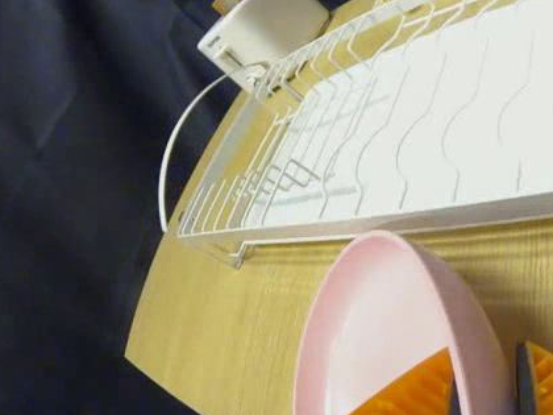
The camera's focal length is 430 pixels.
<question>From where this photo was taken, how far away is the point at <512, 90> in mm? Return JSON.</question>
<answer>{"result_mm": 266}</answer>
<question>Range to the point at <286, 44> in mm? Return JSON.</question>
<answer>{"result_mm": 636}</answer>
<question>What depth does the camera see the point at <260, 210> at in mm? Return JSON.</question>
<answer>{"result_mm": 479}</answer>
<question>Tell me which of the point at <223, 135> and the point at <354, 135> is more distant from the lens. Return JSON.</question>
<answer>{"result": "point at <223, 135>"}</answer>
